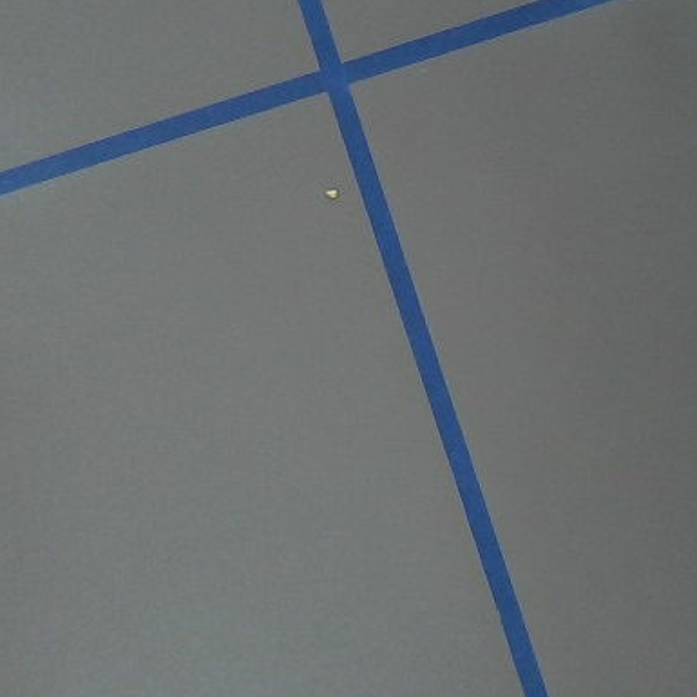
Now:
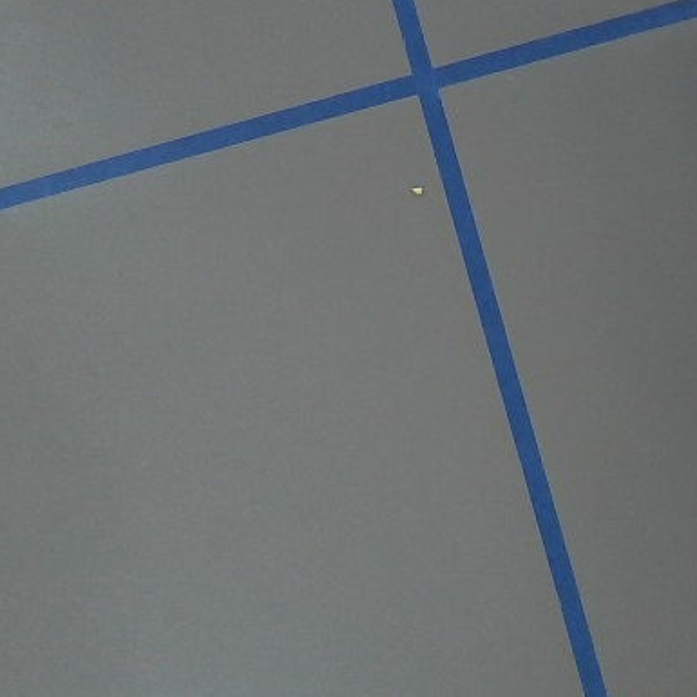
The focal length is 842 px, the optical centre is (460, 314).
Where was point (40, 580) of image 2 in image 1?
out of view
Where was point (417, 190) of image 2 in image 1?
[331, 193]
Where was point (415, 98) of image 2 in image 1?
[324, 95]
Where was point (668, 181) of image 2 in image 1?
[594, 173]
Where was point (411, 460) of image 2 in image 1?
[338, 476]
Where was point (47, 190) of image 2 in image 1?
out of view
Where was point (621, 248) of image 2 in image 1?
[548, 245]
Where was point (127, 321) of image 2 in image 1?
[31, 344]
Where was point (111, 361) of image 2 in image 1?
[16, 386]
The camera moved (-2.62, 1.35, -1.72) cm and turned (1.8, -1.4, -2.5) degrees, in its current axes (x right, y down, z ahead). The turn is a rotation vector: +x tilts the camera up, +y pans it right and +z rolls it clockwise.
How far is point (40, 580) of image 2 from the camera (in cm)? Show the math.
In image 1: out of view, so can't triangulate
Depth ≈ 39.4 cm
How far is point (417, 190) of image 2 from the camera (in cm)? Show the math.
In image 1: (331, 193)
Lens distortion: small
Without the rotation = (331, 193) rotated by (-1.8, 1.4, 2.5) degrees = (357, 215)
Shift in x = 357 - 417 = -60 px
Pixels from centre = 357 - 460 = -103 px
Depth = (focal length · move right - pixels from centre · move ahead) / shift = (842 · (-2.62) - (-103) · (-1.72)) / (-60) = (-2206.04 - 177.16) / (-60) = -2383.2 / (-60) = 39.7 cm
